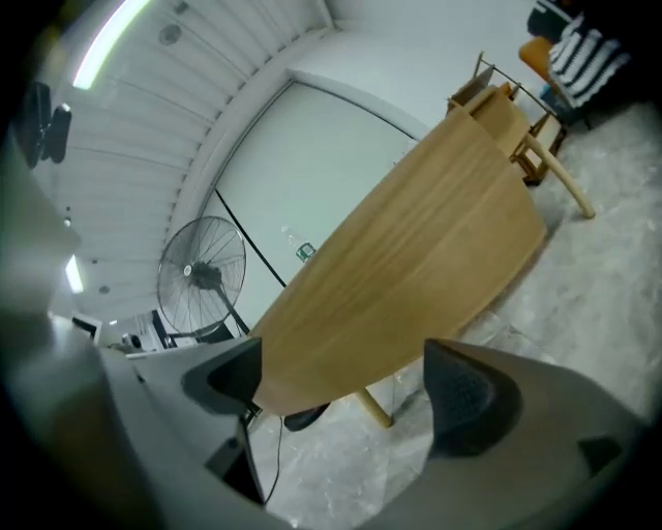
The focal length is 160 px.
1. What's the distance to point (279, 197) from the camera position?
~144.2 cm.
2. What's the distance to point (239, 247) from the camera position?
~86.7 cm.
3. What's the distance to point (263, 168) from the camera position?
~148.0 cm.
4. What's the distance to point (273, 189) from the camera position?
~145.6 cm.
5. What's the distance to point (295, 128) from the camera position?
~132.1 cm.
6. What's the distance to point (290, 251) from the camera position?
~145.4 cm.
